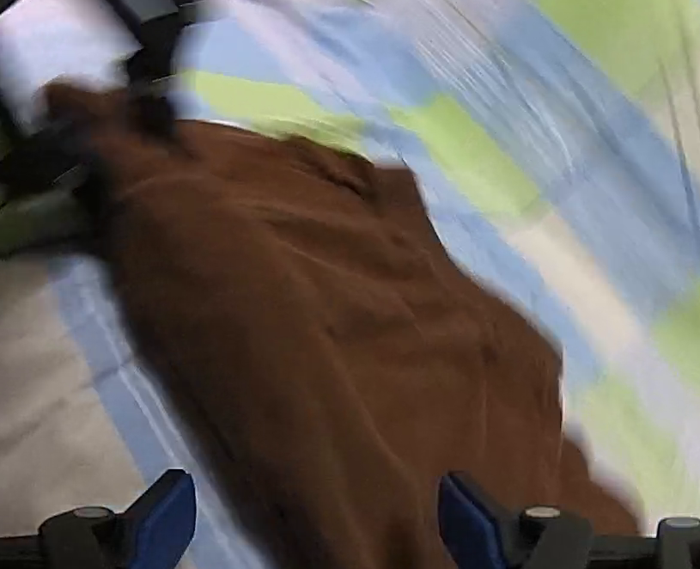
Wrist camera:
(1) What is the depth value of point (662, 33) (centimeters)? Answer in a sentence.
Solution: It's roughly 59.8 cm from the lens.
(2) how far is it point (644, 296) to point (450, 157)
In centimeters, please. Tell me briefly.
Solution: Roughly 25.7 cm in a straight line.
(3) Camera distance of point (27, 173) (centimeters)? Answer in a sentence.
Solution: The depth is 18.9 cm.
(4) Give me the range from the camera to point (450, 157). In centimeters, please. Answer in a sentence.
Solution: I'd say 69.1 cm.
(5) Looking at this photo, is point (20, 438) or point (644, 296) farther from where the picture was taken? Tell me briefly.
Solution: Looks like point (644, 296).
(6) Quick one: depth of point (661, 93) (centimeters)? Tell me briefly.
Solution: Looks like 60.1 cm.
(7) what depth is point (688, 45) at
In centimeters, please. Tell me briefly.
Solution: About 58.8 cm from the camera.
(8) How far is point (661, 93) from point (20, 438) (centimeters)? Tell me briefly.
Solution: Roughly 65.6 cm in a straight line.
